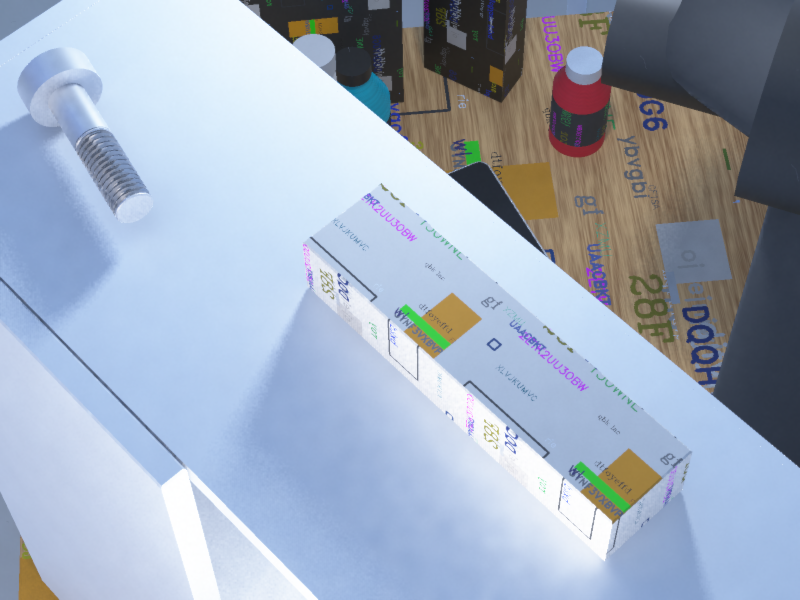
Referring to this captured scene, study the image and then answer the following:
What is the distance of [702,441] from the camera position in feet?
2.50

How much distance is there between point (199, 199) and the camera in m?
0.84

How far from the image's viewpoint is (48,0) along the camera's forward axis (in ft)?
8.68

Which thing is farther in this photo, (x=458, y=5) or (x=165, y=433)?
(x=458, y=5)

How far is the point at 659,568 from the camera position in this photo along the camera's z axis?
2.400 ft

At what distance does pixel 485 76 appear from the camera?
1.51m

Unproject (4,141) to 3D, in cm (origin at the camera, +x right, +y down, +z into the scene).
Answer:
(-19.5, -7.8, 85.9)

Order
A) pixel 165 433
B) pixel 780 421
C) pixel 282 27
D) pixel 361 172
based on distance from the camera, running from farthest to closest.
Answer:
pixel 282 27
pixel 780 421
pixel 361 172
pixel 165 433

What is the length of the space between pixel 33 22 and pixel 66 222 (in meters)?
0.13

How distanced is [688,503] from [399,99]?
0.83 meters

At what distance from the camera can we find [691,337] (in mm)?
1396

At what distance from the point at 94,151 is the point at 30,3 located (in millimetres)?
1907

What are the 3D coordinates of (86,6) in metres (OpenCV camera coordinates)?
(-0.163, -0.152, 0.904)

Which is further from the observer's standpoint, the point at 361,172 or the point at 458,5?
the point at 458,5

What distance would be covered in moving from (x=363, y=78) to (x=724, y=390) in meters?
0.48

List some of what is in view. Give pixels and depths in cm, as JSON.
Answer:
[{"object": "box", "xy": [496, 370], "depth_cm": 74.1}, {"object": "bottle", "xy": [579, 104], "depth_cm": 143.5}]

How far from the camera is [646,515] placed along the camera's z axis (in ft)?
2.41

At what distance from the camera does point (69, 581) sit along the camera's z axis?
117.6 cm
